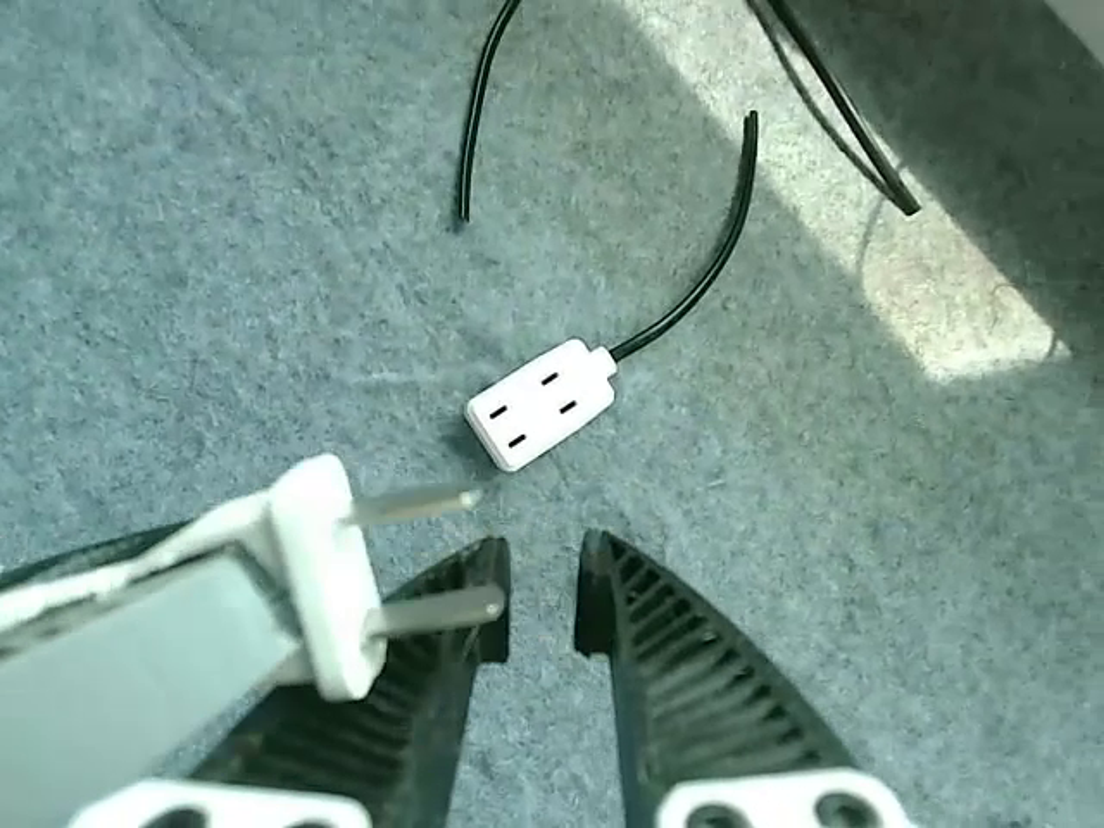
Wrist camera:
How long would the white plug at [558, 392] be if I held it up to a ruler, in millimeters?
Based on the photo, the length of the white plug at [558, 392] is estimated at 57 mm.
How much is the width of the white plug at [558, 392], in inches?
Edge to edge, the white plug at [558, 392] spans 1.2 in.
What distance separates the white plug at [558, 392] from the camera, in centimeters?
The range from the camera to the white plug at [558, 392] is 28.0 cm.
